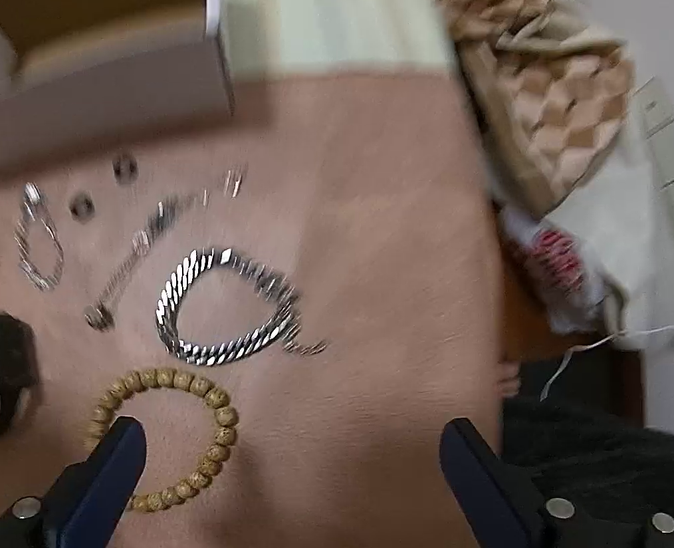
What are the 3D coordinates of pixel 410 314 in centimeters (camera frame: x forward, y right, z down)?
(20.0, 3.7, 2.0)

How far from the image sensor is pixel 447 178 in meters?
0.219

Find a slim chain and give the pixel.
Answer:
[135, 259]

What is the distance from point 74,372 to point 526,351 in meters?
0.683

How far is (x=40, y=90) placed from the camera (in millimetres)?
146

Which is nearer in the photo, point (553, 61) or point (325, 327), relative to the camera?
point (325, 327)

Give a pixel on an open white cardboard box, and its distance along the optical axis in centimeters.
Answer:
(96, 59), 14.4 centimeters

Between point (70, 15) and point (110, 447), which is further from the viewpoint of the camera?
point (70, 15)

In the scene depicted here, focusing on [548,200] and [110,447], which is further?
[548,200]

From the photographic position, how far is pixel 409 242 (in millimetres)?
209

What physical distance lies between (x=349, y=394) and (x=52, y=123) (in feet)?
0.703

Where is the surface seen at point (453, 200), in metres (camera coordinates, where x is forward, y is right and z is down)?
(0.217, 0.064, -0.041)

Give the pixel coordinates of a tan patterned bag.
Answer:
[542,79]

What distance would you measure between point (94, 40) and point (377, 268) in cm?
25.4

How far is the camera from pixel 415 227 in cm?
21.1

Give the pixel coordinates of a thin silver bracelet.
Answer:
(35, 244)

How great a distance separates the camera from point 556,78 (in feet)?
1.798

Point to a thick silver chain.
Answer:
(229, 305)

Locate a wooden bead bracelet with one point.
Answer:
[222, 411]

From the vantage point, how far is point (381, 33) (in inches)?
9.42

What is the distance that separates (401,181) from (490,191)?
1.698 ft

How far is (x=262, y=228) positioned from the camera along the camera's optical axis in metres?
0.202

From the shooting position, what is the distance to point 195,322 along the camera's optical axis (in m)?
0.188
